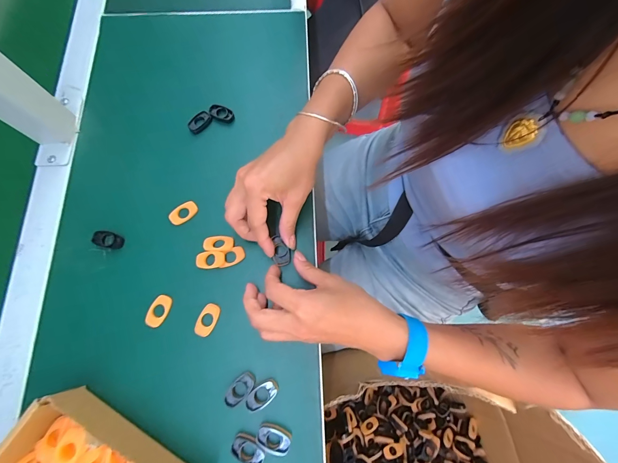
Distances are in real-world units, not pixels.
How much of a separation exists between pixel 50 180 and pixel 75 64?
17.6 centimetres

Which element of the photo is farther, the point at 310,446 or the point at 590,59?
the point at 310,446

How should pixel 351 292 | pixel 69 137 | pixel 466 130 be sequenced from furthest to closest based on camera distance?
pixel 69 137 → pixel 351 292 → pixel 466 130

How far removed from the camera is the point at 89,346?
0.951ft

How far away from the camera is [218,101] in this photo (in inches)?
18.54

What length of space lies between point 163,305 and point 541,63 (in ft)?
1.20

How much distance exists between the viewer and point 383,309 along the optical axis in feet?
0.88

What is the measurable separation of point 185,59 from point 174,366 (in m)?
0.42

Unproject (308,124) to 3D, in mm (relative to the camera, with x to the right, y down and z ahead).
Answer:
(-1, -111, 301)

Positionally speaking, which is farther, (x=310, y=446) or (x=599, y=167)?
(x=310, y=446)

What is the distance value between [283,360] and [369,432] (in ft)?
1.05

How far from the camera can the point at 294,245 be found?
32.1 centimetres

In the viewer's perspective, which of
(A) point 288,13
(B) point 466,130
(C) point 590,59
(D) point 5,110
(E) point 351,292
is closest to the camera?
(C) point 590,59

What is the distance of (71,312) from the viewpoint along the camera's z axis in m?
0.30

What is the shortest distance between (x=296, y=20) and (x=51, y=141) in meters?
0.37

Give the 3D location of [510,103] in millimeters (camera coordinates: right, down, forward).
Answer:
(127, -80, 182)

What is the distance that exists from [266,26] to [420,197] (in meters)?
0.34

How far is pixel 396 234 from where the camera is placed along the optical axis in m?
0.41

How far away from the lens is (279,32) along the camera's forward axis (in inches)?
16.96

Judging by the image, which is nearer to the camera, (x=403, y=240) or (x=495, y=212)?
(x=495, y=212)

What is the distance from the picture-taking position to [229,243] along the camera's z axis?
326 millimetres

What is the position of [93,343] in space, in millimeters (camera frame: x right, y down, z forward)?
(-217, 113, 291)

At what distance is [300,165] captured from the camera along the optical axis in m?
0.28
